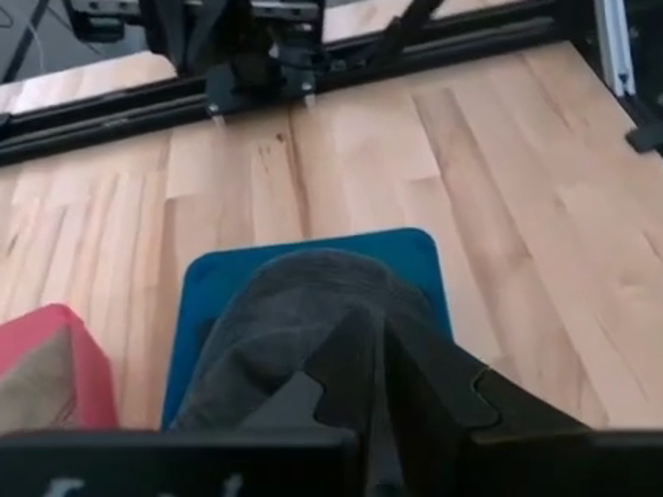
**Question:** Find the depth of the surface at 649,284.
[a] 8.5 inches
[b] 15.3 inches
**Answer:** [b] 15.3 inches

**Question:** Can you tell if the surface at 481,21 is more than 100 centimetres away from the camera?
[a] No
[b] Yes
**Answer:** [a] No

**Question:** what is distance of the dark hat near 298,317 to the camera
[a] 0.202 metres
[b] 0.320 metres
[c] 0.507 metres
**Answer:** [b] 0.320 metres

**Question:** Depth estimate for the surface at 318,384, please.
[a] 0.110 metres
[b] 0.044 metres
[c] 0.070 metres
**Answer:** [c] 0.070 metres

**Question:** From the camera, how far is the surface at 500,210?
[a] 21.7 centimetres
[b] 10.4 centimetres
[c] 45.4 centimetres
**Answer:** [c] 45.4 centimetres

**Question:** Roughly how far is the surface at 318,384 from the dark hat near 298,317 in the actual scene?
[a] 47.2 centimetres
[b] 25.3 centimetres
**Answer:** [b] 25.3 centimetres

